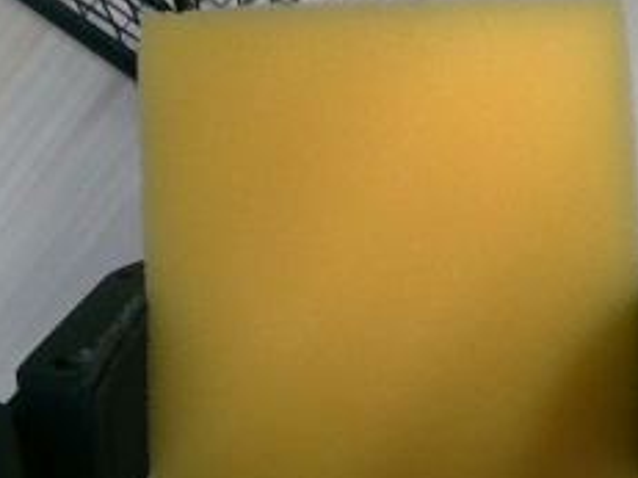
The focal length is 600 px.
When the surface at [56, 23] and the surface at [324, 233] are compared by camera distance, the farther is the surface at [56, 23].
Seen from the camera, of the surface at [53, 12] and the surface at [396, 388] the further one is the surface at [53, 12].
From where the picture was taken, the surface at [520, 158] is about eighty millimetres away.
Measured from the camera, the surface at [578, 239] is eighty millimetres away.
